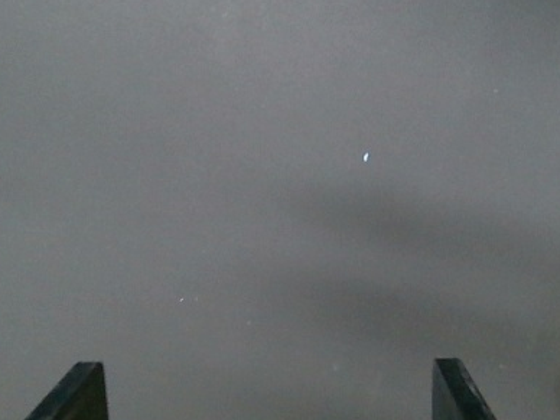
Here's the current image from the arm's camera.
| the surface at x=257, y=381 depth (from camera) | 55.3 centimeters |
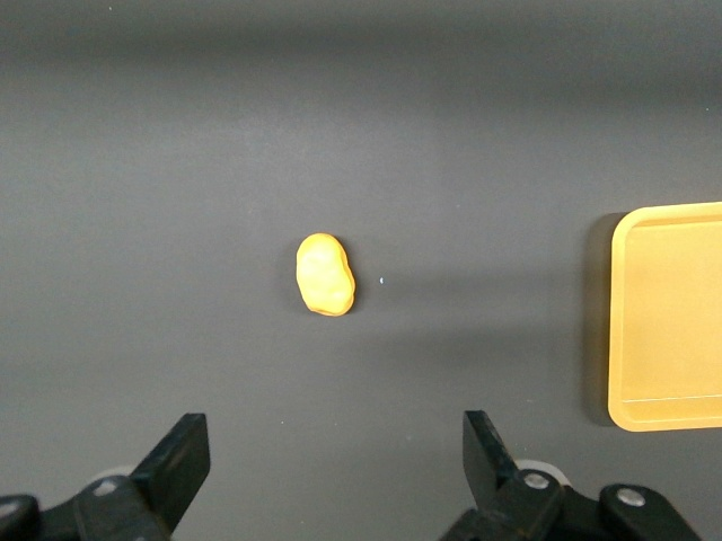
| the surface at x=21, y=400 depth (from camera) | 55.1 centimeters |
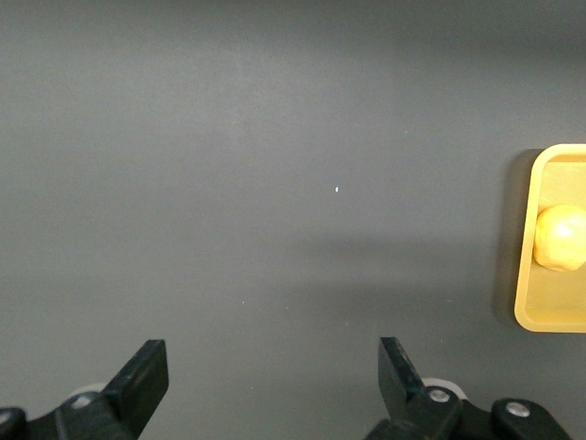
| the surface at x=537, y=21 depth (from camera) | 47.1 centimeters |
